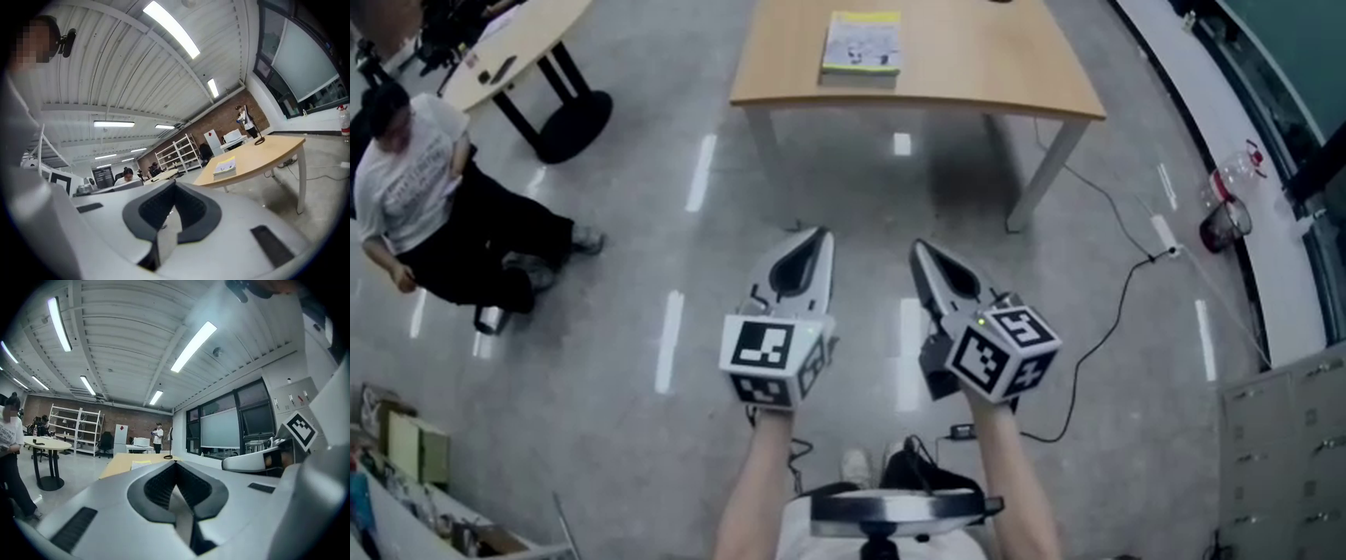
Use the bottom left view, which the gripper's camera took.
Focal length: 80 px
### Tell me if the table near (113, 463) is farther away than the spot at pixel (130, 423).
no

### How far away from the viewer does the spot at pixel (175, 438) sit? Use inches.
179.5 in

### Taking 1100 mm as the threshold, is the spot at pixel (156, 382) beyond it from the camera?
yes

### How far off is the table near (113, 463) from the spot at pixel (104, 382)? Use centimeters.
324.3 cm

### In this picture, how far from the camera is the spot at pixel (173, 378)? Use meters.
2.461 m

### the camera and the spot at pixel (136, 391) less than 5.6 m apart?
yes

